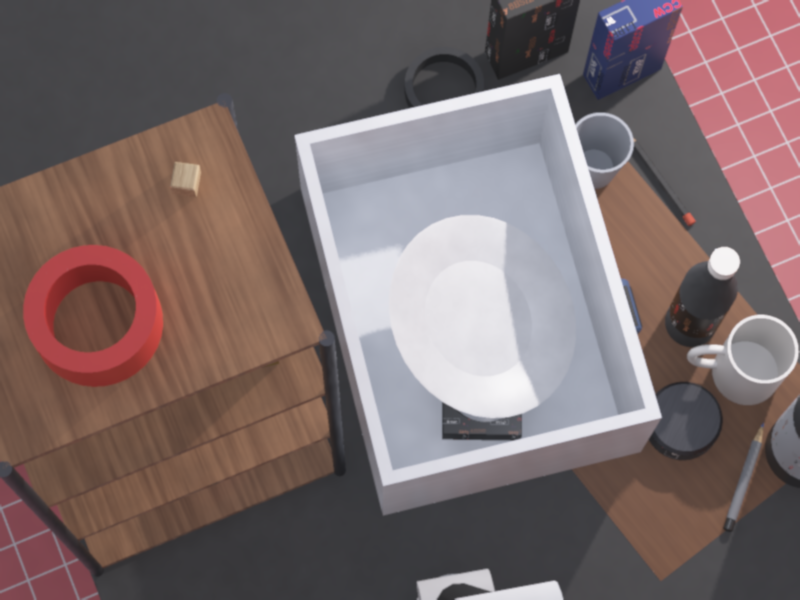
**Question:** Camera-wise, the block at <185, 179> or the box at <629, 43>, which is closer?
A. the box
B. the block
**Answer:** B

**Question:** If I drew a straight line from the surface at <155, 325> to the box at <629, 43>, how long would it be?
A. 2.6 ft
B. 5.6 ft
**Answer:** A

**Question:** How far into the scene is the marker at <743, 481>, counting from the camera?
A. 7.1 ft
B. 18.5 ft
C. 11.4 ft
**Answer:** A

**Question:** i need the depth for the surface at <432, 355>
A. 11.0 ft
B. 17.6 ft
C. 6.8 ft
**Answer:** C

